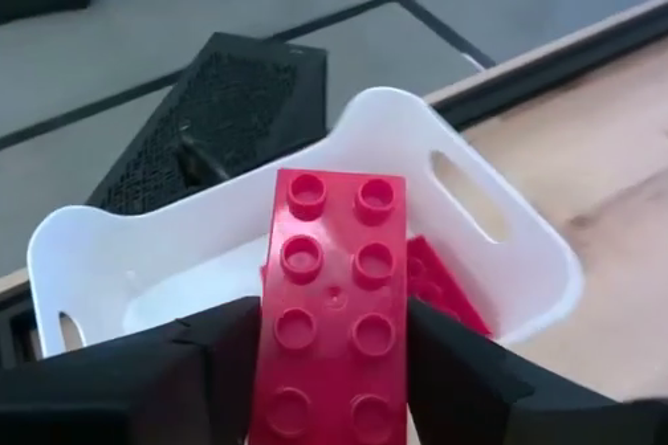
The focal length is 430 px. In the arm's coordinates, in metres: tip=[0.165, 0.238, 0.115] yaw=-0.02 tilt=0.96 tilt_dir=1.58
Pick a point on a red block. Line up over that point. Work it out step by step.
Red block: pixel (334, 318)
Where the gripper would land: (327, 317)
Error right in the image ≈ 0.001 m
Error up in the image ≈ -0.007 m
Image right, in the arm's axes = (cos(yaw), sin(yaw)) = (cos(-0.02), sin(-0.02)) = (1.000, -0.020)
Image up, in the arm's axes = (-sin(yaw), cos(yaw)) = (0.020, 1.000)
Move = error right · image right + error up · image up = 0.001 · (1.000, -0.020) + (-0.007) · (0.020, 1.000) = (0.001, -0.007) m
New position = tip + move = (0.165, 0.238) + (0.001, -0.007) = (0.166, 0.231) m
Distance to move = √(0.001² + (-0.007)²) = 0.007 m
Lined up before the move (within 0.02 m)? 0.007 < 0.02, so yes
